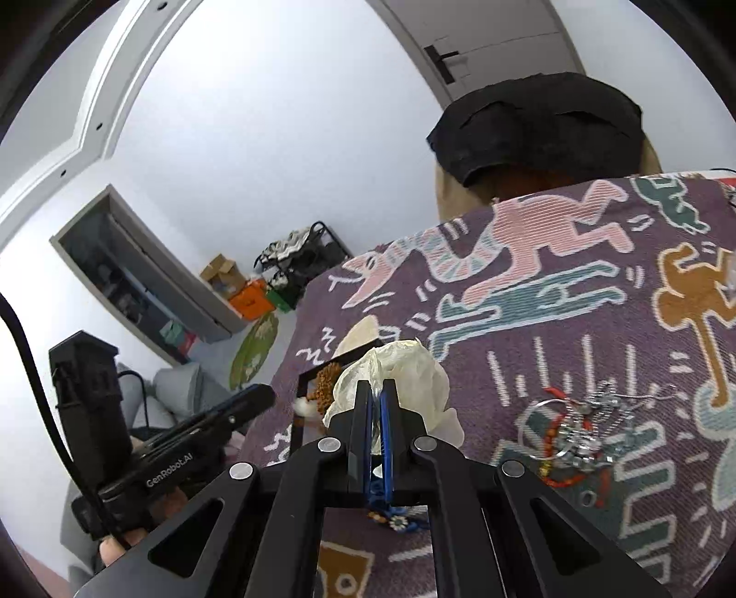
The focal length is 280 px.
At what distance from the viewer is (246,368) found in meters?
2.10

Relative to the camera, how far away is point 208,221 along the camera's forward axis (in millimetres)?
1937

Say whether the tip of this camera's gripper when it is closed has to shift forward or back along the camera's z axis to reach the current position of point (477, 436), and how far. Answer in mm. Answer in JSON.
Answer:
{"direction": "forward", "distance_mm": 82}

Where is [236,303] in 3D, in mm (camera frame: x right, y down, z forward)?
(-1290, -128, 2478)

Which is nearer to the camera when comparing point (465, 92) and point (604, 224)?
point (604, 224)

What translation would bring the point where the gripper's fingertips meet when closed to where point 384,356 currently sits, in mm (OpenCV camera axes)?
(5, -17, 10)

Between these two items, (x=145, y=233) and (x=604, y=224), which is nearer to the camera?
(x=604, y=224)

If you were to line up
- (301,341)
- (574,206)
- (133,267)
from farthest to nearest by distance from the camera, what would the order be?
(133,267), (301,341), (574,206)

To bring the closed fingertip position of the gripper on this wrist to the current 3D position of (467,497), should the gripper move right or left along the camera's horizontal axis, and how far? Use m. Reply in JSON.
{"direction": "right", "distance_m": 0.021}

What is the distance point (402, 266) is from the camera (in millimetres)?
426

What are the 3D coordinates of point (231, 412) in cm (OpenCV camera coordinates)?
(-9.1, 6.2, 16.0)

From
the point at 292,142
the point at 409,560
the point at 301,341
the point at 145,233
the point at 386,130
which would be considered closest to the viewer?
the point at 409,560

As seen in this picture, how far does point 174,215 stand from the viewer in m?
1.91

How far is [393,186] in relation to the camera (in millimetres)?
1569

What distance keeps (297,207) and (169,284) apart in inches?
61.88

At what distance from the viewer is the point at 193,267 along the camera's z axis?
2.26 m

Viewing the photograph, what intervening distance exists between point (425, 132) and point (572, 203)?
131.1 cm

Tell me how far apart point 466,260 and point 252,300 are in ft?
7.87

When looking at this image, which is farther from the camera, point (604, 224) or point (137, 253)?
point (137, 253)

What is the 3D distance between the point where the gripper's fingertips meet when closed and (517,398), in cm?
15.1

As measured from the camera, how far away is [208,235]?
205.2 centimetres

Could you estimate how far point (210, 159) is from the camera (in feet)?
4.98

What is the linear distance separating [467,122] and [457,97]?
985mm

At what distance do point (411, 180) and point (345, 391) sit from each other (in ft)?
5.34

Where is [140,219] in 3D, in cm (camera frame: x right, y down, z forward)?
(-205.0, -86.1, 177.3)

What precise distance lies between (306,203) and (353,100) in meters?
0.76

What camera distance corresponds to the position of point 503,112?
39.8 cm
